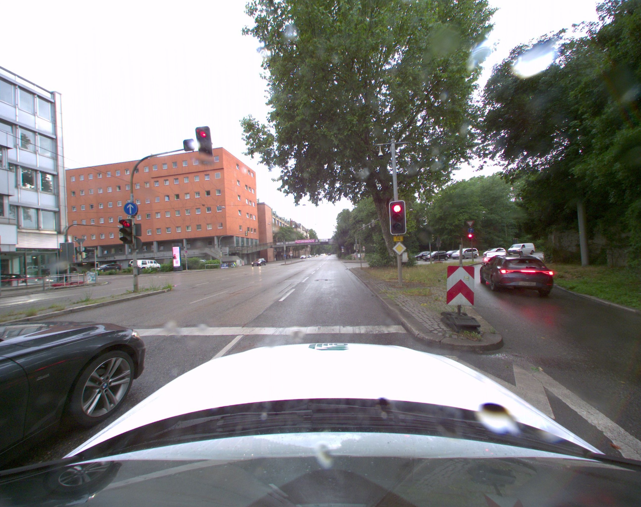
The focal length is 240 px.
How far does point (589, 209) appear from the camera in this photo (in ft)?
54.0

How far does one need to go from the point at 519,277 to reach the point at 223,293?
11389 mm

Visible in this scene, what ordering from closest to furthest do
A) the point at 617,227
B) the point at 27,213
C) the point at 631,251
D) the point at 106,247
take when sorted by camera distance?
the point at 631,251 < the point at 617,227 < the point at 27,213 < the point at 106,247

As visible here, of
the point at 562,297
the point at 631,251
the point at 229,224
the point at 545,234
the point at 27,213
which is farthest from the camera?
the point at 229,224

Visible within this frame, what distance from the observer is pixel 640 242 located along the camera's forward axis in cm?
929

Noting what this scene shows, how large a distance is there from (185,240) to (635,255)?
67.5 metres

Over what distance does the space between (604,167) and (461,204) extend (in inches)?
2178

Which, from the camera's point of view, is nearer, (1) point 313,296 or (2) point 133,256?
(1) point 313,296

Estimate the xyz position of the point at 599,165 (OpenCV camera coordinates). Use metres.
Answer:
(6.87, -2.13, 6.00)

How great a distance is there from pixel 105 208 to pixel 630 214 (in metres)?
86.7

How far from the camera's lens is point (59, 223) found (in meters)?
23.3

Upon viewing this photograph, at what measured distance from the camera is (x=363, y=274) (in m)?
15.7

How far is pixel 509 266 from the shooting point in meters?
8.73

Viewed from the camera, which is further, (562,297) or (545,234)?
(545,234)

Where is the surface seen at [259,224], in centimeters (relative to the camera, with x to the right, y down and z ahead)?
(-2141, -905, 7862)

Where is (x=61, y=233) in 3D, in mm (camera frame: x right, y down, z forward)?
(-25615, -1770, 23355)

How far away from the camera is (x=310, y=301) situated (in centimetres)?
803

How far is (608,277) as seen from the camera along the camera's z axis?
1057 cm

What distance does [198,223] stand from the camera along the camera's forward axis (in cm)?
5747

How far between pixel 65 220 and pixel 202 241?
37.4 meters

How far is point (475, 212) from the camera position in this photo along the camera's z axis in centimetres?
5270

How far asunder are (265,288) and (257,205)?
72.1 meters

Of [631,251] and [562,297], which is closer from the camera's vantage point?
[562,297]
